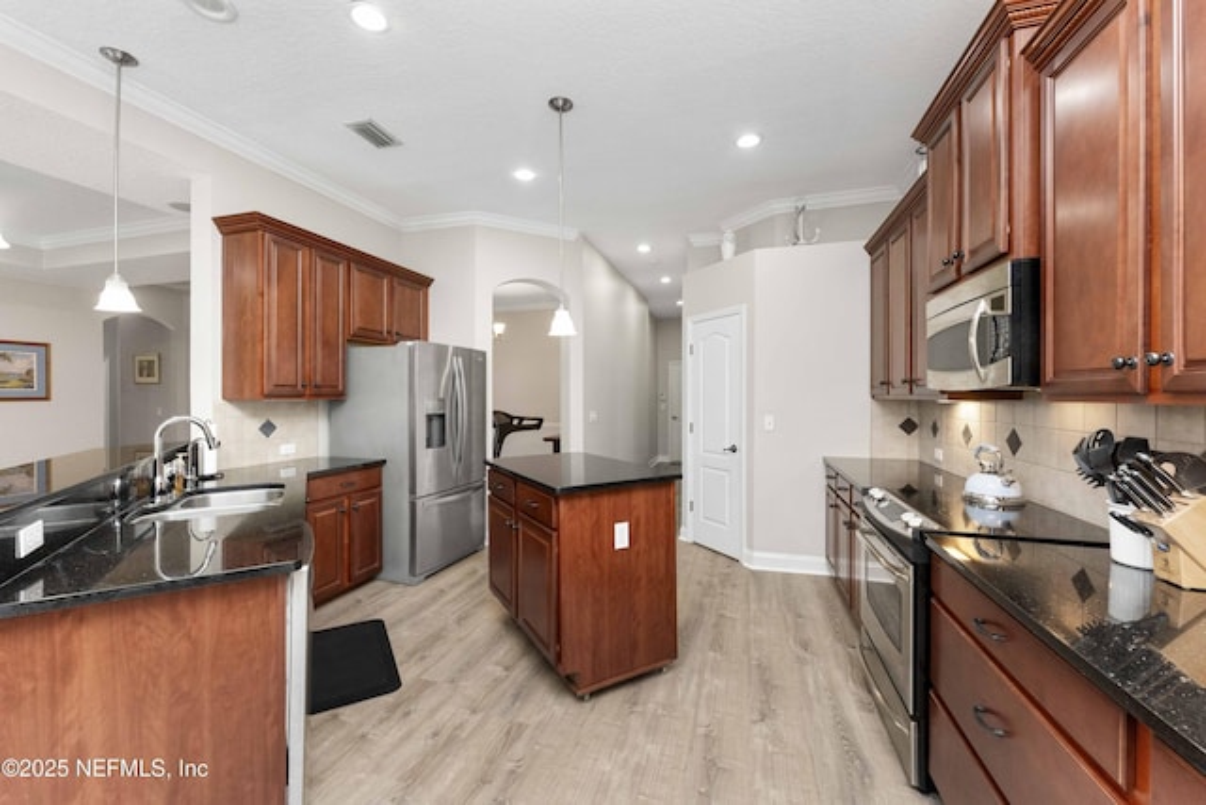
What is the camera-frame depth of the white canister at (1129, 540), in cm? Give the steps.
Opposite edges: (1128, 505), (1131, 568)
True size parallel to the image plane ≈ 17.0 cm
Size in pixels = sqrt((1131 - 1128)^2 + (568 - 505)^2) = 63 px
Focal length ≈ 510 px
Depth = focal length * true size / size in pixels = 510 * 17.0 / 63 = 137.6 cm
